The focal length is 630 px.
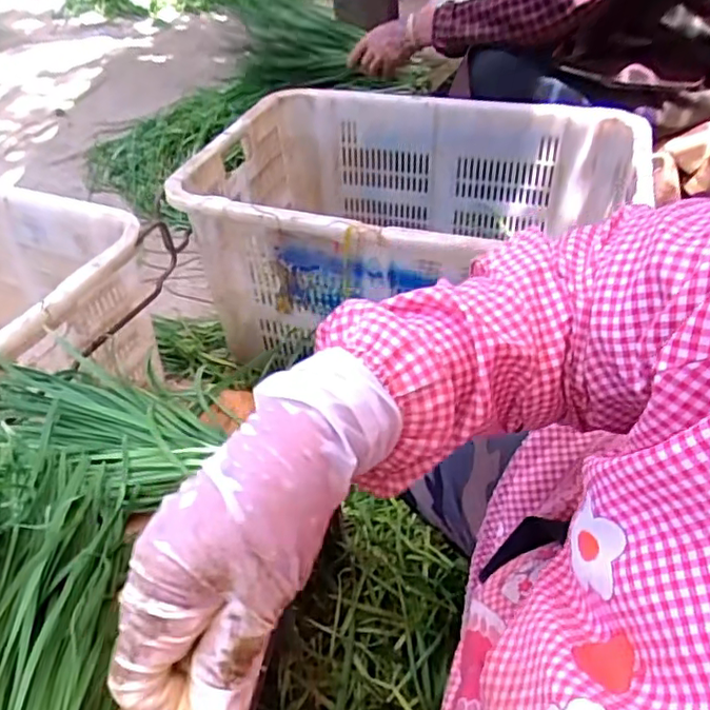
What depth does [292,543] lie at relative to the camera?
241mm

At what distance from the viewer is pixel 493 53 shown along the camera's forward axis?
104.6 centimetres

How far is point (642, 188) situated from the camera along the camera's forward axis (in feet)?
2.969

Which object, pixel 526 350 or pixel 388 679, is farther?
pixel 388 679

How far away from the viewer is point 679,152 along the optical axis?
1116mm

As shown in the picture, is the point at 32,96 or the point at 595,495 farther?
the point at 32,96

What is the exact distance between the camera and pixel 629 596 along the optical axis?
0.263 m

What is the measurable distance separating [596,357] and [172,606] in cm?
22.4

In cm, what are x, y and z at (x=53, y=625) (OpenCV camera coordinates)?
(-20.4, 18.3, 42.8)

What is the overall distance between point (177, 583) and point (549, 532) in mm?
286

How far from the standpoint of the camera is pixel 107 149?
5.459 ft

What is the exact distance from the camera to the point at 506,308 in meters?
0.320

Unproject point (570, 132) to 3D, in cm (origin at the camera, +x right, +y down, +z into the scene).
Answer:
(35.3, -36.5, 103.6)

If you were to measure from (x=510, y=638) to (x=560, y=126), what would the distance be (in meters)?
0.928

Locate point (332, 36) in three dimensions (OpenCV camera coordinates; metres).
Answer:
(-0.042, -0.591, 1.172)

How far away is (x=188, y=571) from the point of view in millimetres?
229

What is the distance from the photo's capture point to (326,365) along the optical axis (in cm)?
28.1

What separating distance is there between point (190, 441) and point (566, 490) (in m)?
0.317

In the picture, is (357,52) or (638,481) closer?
(638,481)

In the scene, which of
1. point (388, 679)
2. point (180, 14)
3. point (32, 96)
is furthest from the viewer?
point (180, 14)

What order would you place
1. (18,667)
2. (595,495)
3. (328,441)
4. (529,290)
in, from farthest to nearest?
1. (18,667)
2. (529,290)
3. (595,495)
4. (328,441)

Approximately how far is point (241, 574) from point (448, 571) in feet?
1.725

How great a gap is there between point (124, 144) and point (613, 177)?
4.049ft
